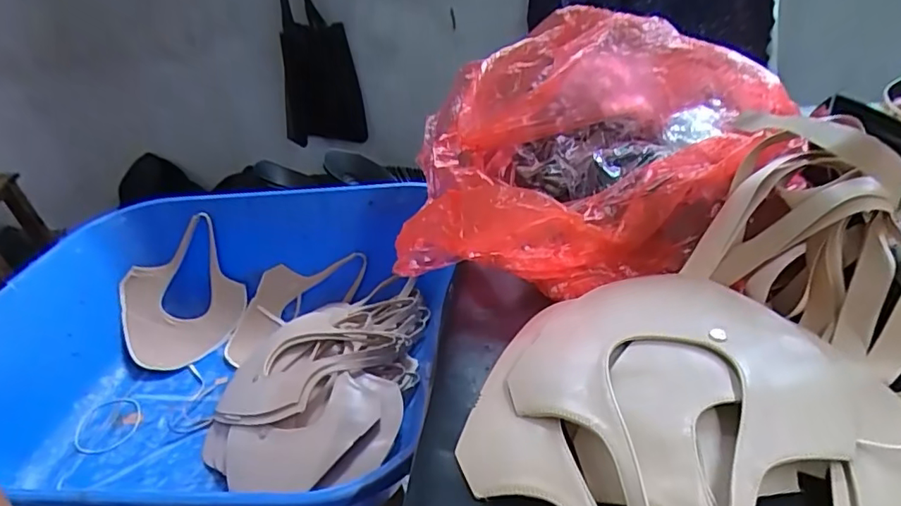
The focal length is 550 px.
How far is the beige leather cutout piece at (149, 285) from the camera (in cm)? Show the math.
Edge pixels: (125, 345), (244, 285)
Physical size ≈ 20.0 cm
Size in pixels = √((244 - 125)² + (345 - 285)²) = 133 px
Depth = focal length × physical size / size in pixels = 550 × 20.0 / 133 = 82.7 cm
